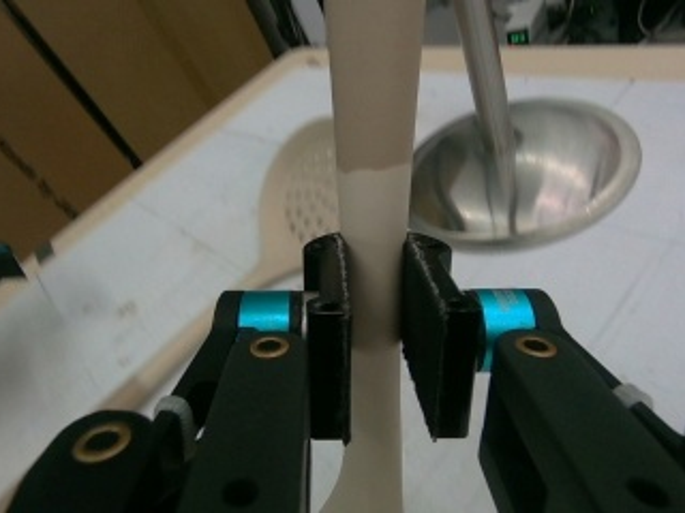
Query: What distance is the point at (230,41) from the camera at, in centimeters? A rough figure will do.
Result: 188
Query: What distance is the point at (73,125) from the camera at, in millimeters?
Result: 1645
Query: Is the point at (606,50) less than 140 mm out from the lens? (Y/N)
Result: N
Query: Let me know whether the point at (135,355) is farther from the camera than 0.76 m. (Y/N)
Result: N
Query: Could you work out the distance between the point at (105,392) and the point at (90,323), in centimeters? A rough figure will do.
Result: 8
